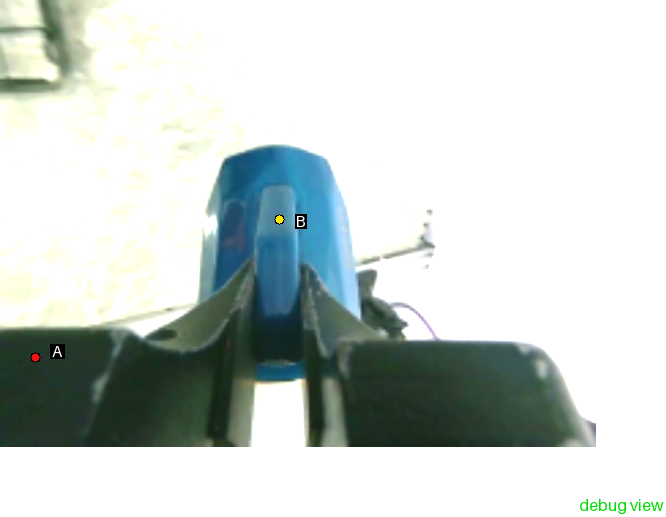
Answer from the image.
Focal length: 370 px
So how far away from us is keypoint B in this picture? Approximately 14.5 cm.
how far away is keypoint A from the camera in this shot Approximately 3.3 cm.
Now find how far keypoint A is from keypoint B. Approximately 11.4 cm.
